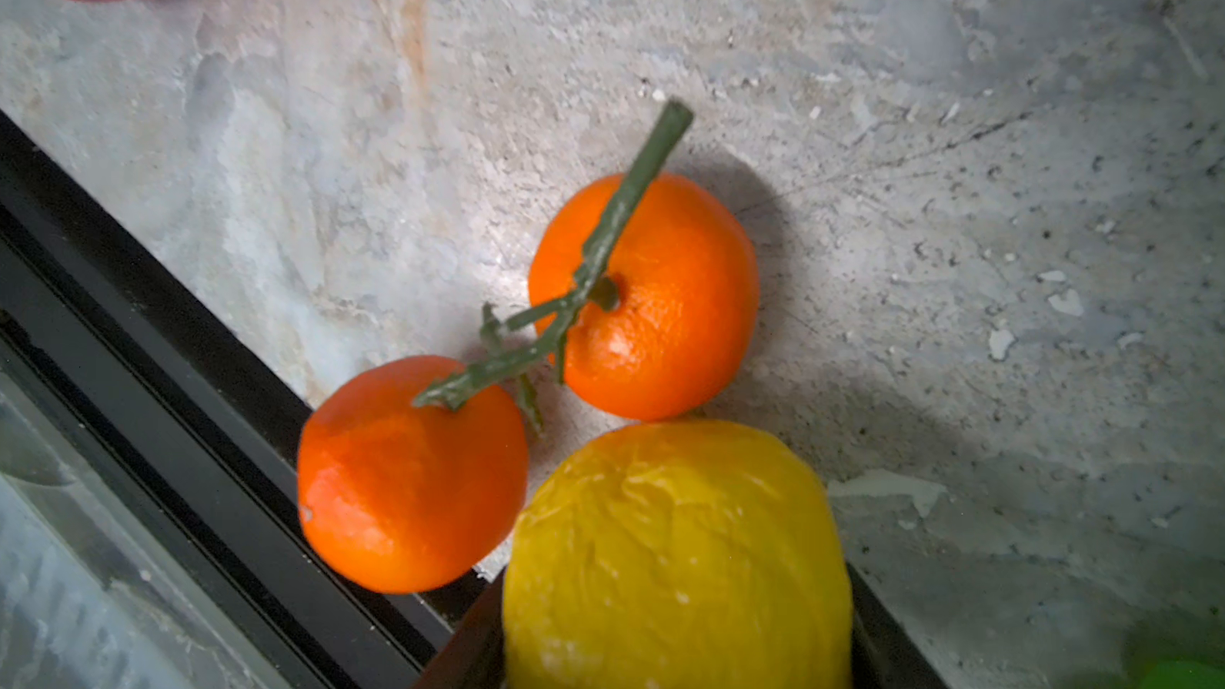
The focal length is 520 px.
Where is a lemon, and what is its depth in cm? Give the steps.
Pixel: (676, 578)
Edges: (504, 592), (850, 592)
Size in pixels = 850 − 504 = 346 px
True size ≈ 4.9 cm
Depth = focal length × true size / size in pixels = 520 × 4.9 / 346 = 7.4 cm
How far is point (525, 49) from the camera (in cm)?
11.6
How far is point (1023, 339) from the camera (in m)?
0.097
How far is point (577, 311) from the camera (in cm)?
7.7
